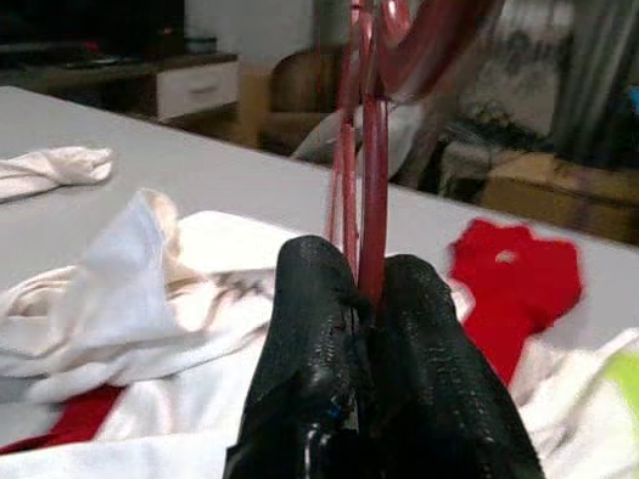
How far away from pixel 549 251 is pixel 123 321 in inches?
17.58

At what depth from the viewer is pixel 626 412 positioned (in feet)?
0.99

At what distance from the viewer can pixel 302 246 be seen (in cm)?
8.9

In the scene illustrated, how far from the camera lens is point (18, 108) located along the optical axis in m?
0.93

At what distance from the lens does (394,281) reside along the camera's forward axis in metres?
0.09

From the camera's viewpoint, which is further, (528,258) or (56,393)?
(528,258)

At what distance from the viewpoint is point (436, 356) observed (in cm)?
6.6

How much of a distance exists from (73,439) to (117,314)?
0.244 feet

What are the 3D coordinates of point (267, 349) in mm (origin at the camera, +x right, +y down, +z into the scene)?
(-8, 16, 70)

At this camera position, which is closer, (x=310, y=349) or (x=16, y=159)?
(x=310, y=349)

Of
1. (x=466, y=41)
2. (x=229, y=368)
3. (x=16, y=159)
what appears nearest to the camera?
(x=466, y=41)

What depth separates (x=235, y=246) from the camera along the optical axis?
310mm

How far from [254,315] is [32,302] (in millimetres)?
186

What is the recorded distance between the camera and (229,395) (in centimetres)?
24.4

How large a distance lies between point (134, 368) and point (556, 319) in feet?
1.12

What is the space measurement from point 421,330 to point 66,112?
3.388 feet

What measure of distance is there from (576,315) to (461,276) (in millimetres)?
107

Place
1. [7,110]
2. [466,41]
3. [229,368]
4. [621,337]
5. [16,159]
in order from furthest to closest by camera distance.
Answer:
[7,110] > [16,159] > [621,337] > [229,368] > [466,41]

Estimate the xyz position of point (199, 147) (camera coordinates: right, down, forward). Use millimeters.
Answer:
(-204, -154, 823)

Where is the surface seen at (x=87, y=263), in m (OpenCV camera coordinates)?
(-0.148, 0.015, 0.312)

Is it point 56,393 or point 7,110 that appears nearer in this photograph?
point 56,393

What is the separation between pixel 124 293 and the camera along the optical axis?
273 millimetres

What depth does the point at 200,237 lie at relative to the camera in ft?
1.01
